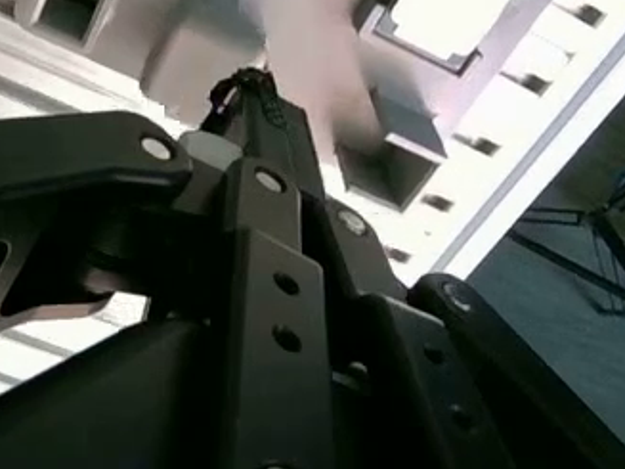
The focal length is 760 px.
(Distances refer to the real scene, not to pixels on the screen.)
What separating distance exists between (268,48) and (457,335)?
257 millimetres

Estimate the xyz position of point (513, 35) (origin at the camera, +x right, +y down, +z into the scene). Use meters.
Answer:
(0.092, -0.093, 0.361)

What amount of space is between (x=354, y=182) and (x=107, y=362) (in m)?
0.29

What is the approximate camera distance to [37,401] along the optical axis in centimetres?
7.1

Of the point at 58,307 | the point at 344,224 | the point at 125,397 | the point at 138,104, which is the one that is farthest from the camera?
the point at 138,104

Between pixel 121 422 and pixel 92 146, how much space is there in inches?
1.81

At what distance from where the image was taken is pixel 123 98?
367 mm

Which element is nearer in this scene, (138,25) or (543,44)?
(138,25)

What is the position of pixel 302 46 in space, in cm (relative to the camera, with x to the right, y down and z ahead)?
(-0.5, -8.8, 35.3)

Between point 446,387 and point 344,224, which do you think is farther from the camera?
point 344,224

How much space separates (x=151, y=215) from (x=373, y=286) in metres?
0.04

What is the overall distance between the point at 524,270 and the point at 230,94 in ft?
4.75

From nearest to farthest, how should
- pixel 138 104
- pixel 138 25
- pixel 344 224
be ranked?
pixel 344 224, pixel 138 25, pixel 138 104

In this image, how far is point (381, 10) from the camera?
0.33 metres

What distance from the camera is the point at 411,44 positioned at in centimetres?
34.7

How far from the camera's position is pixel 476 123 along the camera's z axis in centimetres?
39.5

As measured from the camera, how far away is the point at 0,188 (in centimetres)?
8.8

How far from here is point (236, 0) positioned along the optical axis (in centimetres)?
22.5

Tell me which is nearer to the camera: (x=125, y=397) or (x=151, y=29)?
(x=125, y=397)

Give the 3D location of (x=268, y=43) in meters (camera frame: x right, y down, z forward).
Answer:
(-0.021, -0.090, 0.350)

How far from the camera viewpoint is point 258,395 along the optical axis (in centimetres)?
7.7

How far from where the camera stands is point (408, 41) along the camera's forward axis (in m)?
0.34
